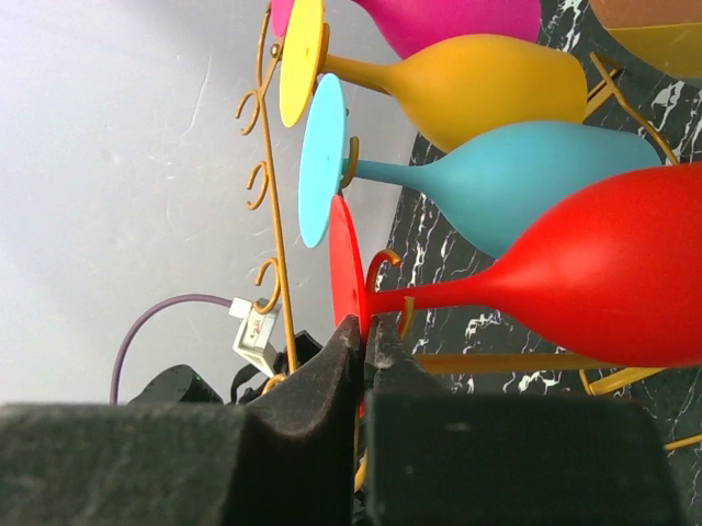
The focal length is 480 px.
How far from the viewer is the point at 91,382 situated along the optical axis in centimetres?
71.6

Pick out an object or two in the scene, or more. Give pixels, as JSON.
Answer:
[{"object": "red wine glass", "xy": [672, 263]}]

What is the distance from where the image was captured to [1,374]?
2.192 feet

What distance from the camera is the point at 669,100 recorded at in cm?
40.5

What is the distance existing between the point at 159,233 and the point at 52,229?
125 millimetres

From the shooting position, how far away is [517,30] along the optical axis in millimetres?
334

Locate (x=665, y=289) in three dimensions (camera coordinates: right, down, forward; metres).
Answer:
(0.092, 0.008, 0.131)

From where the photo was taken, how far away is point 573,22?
51.0 cm

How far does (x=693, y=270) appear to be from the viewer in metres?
0.13

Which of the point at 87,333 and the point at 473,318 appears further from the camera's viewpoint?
the point at 87,333

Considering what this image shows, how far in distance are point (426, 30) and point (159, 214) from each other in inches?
19.13

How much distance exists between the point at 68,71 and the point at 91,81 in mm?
24

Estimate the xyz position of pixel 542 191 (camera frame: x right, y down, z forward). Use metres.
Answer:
(0.083, -0.031, 0.200)

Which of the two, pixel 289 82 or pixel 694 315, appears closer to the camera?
pixel 694 315

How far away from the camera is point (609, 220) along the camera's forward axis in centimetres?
14.0

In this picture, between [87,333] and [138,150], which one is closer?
[138,150]

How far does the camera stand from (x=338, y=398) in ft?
0.27

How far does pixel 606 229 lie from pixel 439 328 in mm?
529
